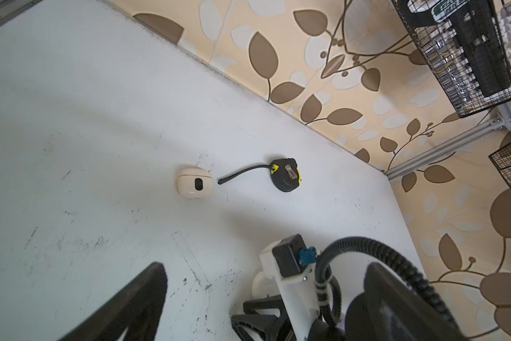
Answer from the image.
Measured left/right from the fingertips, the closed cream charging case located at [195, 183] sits 106 mm to the left.
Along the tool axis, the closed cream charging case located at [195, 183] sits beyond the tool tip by 202 mm.
